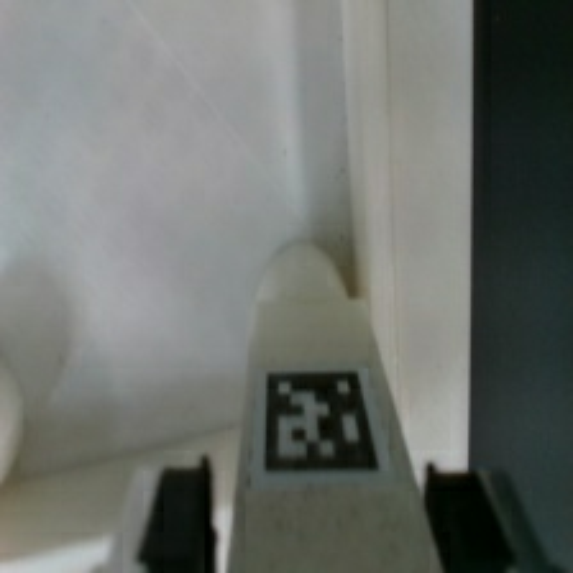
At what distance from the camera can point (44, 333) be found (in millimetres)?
136

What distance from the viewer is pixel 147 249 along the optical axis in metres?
0.132

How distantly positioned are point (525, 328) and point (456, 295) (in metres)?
0.052

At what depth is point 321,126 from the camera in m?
0.126

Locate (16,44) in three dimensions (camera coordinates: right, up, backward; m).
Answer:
(-0.080, 0.039, -0.118)

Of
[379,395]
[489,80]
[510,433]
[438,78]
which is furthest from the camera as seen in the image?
[510,433]

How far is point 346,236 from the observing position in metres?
0.134

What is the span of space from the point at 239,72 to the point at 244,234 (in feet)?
0.094

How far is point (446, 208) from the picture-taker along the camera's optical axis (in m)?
0.106

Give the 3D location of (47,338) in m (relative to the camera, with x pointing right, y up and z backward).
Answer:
(-0.082, -0.011, -0.137)

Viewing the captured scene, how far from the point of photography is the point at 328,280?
12.5 cm

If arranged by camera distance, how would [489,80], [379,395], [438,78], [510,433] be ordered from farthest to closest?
1. [510,433]
2. [489,80]
3. [438,78]
4. [379,395]

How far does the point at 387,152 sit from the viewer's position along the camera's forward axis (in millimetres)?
103

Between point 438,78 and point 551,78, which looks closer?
point 438,78

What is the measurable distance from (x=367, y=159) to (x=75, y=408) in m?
0.111

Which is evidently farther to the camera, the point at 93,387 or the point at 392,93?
the point at 93,387

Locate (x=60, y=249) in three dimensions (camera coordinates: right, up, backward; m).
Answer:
(-0.074, 0.006, -0.131)

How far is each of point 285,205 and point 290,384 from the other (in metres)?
0.057

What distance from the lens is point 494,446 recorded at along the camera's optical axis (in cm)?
15.5

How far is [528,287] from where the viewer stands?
14.2 cm

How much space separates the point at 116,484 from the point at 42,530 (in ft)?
0.076

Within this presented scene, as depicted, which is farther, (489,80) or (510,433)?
(510,433)

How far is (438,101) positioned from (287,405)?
2.33 inches
